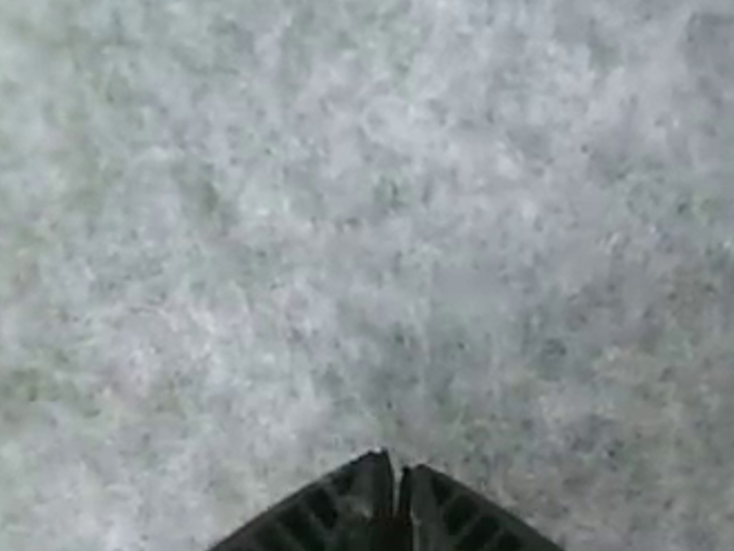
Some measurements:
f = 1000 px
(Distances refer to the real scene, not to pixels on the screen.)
direct distance pixel (x=668, y=34)–pixel (x=710, y=76)	0.7 centimeters
viewer distance to pixel (x=188, y=326)	12.8 centimeters
pixel (x=614, y=103) observed depth	12.1 centimeters
pixel (x=717, y=400) camera distance	12.1 centimeters
camera range to pixel (x=639, y=407)	12.2 centimeters
